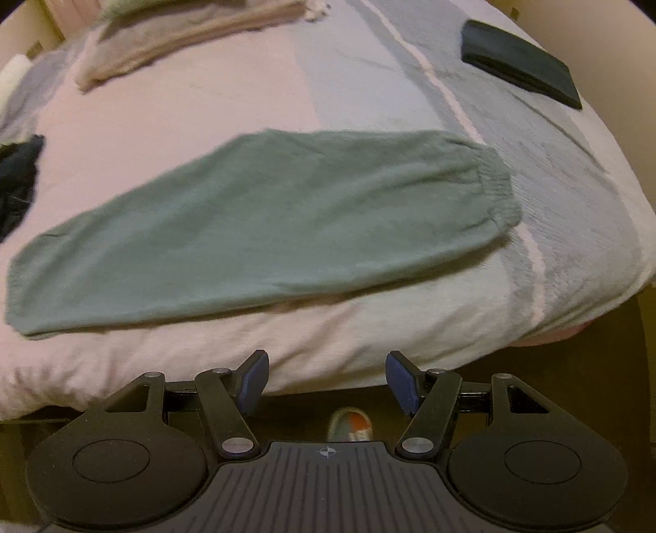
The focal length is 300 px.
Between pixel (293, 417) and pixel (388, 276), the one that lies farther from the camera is pixel (293, 417).
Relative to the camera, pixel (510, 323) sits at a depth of 36.6 cm.
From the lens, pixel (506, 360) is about 93.0 cm away.
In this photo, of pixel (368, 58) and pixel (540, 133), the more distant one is pixel (368, 58).
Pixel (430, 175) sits 38.3 cm from the camera.
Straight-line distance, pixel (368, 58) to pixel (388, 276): 51.5 cm.
